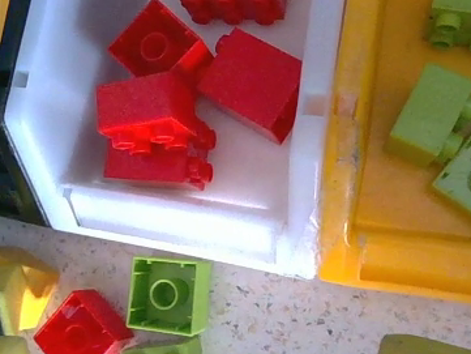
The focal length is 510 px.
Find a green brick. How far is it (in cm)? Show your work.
Location: (168, 288)
Edges: (129, 292), (207, 299)
Size in the image = √((207 - 129)² + (299 - 292)²) = 78 px
True size ≈ 3.5 cm
Distance = focal length · true size / size in the image = 510 · 3.5 / 78 = 22.9 cm
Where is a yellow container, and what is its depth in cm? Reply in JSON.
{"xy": [392, 238], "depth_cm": 17.8}
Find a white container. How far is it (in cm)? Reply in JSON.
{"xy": [252, 218], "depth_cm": 19.6}
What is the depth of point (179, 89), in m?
0.200
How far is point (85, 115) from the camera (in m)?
0.232
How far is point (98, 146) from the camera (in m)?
0.240
